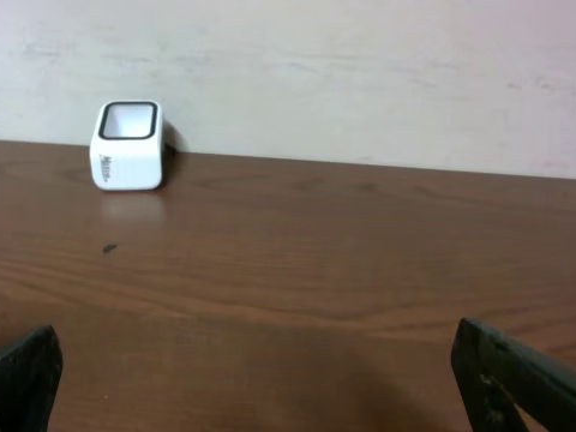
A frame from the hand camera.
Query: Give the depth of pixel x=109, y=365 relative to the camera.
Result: 26.9 cm.
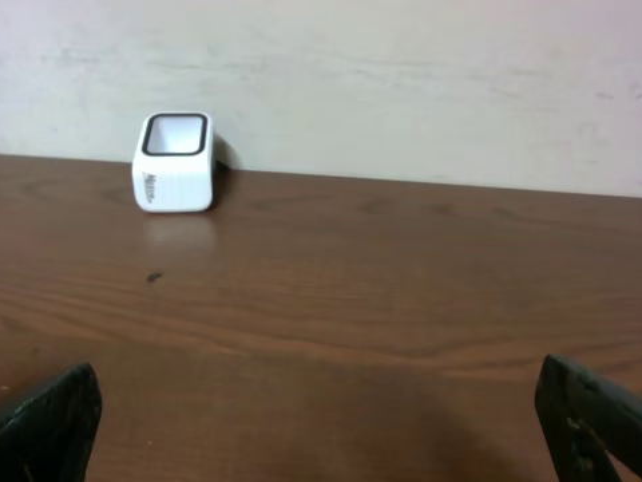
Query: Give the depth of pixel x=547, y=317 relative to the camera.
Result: 36.7 cm.
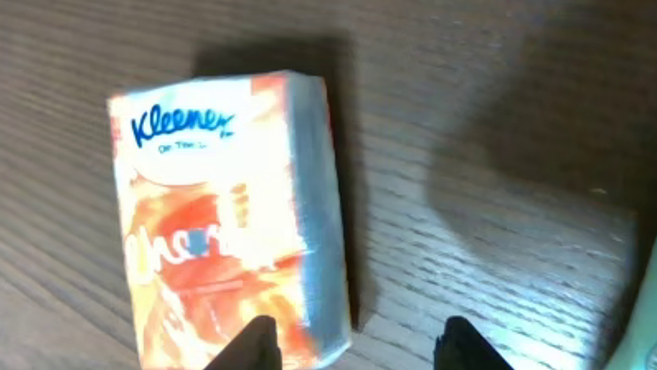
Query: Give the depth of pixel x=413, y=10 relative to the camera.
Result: 13.0 cm.
